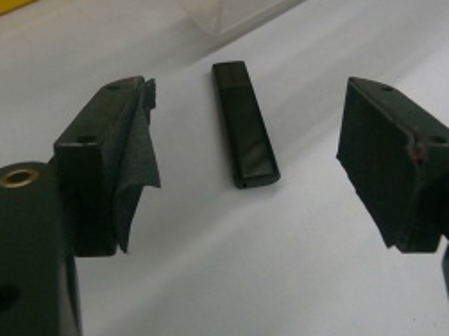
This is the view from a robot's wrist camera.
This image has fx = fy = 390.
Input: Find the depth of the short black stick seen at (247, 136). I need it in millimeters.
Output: 157 millimeters
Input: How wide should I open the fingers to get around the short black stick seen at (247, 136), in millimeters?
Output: 16 millimeters
